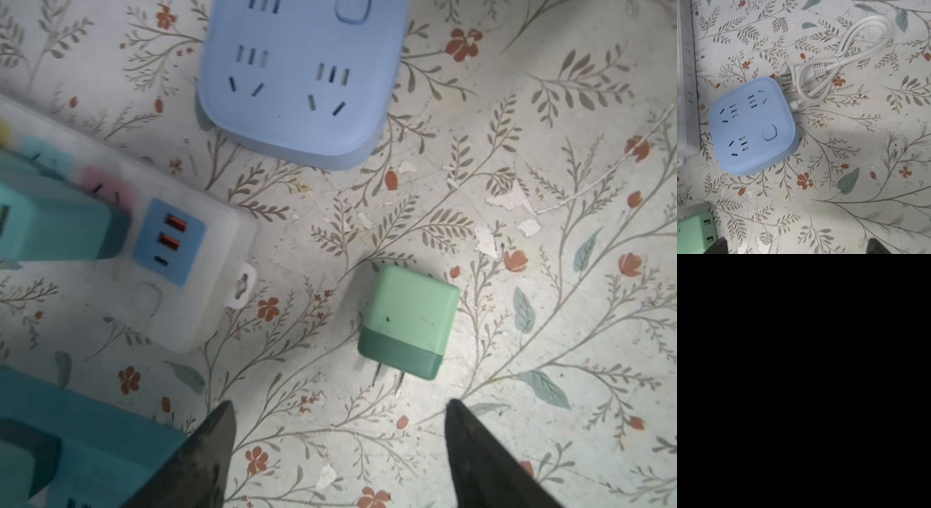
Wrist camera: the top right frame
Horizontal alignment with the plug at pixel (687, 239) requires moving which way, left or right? Left.
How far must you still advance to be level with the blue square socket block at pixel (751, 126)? 129 mm.
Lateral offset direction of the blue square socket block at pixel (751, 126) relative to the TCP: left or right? Left.
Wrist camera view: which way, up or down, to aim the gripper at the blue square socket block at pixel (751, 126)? Up.
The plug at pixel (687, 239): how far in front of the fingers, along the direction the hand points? 67 mm.
